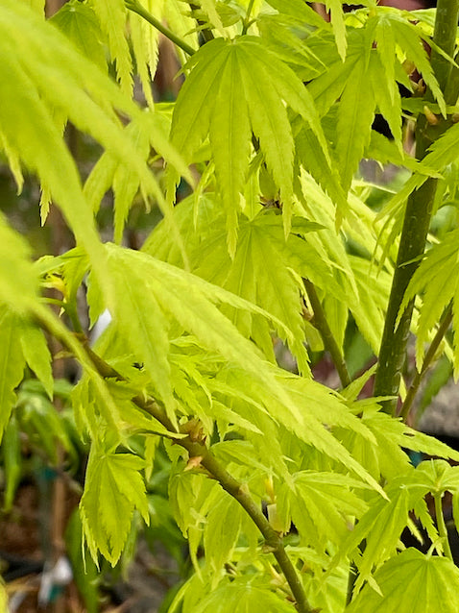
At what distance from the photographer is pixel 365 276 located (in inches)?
28.0

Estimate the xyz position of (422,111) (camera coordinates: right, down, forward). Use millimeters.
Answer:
(101, -101, 568)

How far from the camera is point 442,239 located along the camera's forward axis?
23.9 inches

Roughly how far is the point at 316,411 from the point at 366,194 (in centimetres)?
33

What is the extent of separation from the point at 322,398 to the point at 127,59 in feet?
0.55

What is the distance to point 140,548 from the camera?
1825mm

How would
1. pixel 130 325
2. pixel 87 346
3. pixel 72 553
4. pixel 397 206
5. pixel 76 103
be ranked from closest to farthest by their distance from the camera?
pixel 76 103 < pixel 130 325 < pixel 87 346 < pixel 397 206 < pixel 72 553

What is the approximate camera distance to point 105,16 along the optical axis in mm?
432

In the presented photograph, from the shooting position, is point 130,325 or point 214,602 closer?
point 130,325

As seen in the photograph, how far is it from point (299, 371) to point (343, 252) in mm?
86

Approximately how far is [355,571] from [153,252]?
0.23 m

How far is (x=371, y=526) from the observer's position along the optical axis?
539 millimetres

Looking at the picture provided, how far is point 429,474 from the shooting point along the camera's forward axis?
0.55m

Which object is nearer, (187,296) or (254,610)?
(187,296)

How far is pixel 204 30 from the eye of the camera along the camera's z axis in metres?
0.60

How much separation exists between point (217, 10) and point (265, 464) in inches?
8.7

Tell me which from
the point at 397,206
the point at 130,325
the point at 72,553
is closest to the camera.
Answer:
the point at 130,325

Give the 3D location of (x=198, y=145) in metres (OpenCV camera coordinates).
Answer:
(-0.01, -0.08, 0.52)

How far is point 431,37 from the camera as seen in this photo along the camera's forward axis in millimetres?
564

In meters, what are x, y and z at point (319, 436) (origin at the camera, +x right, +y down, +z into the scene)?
(0.04, 0.05, 0.44)

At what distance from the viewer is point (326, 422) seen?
0.49 m

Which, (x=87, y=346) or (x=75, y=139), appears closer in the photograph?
(x=87, y=346)

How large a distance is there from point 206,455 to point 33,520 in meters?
1.25
